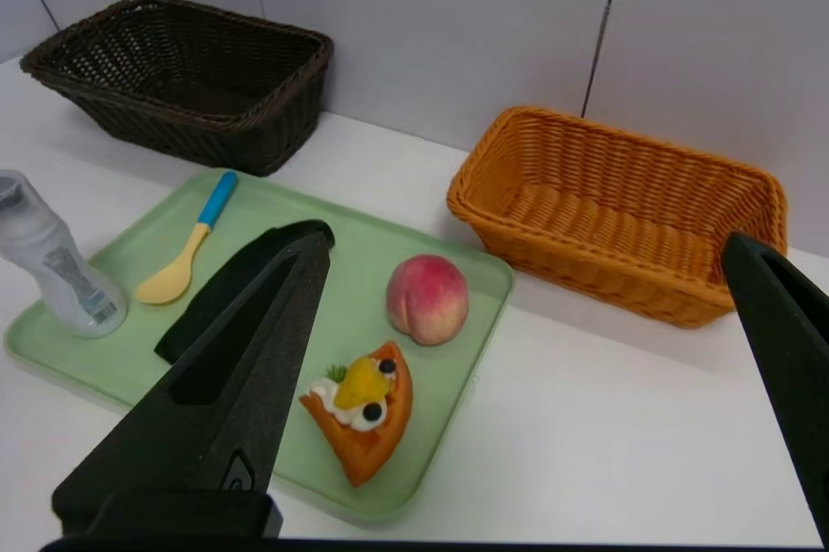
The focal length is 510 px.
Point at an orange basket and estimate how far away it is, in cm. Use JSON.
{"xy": [603, 207], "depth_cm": 57.3}
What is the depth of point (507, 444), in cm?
39.8
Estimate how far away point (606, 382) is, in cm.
43.9
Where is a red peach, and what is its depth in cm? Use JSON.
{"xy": [427, 288], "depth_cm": 40.5}
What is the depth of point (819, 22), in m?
0.408
